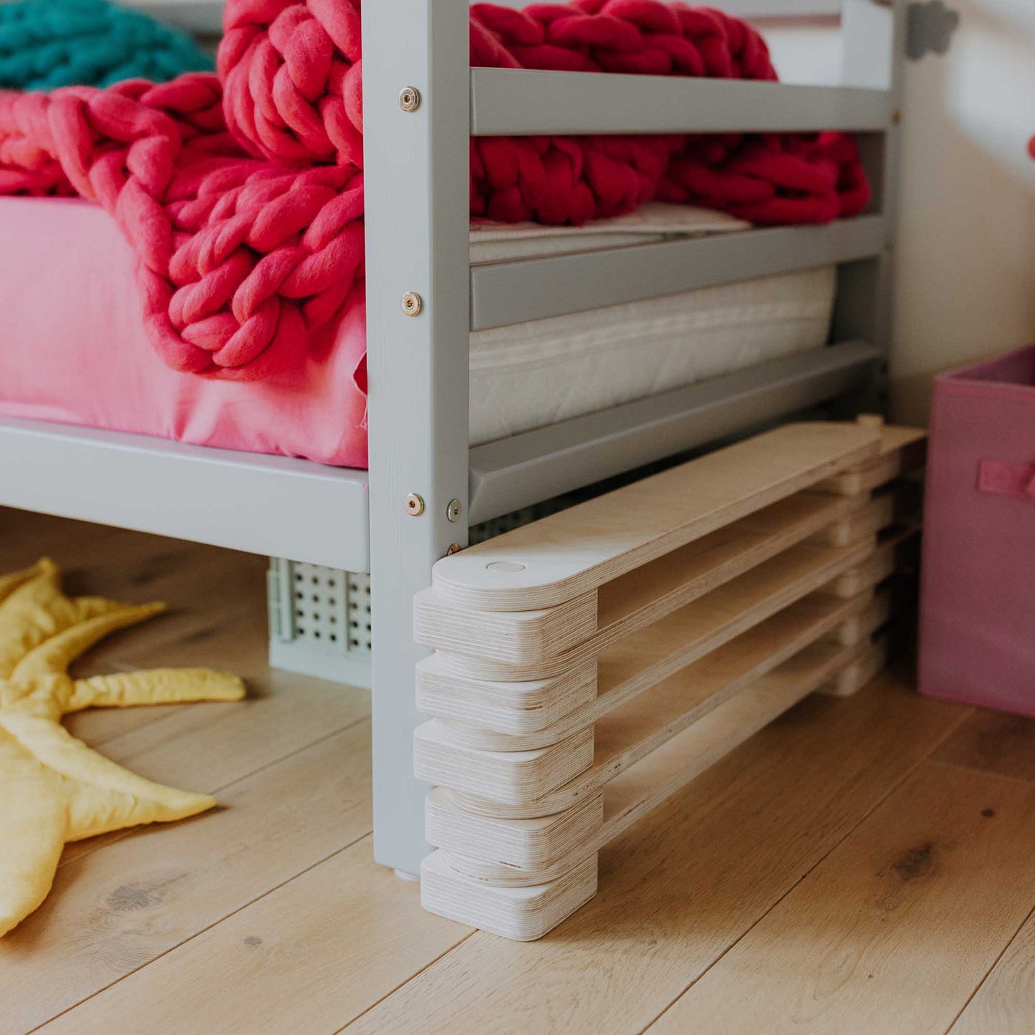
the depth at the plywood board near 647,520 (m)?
2.32 m
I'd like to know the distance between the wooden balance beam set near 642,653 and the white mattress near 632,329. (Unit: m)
0.43 m
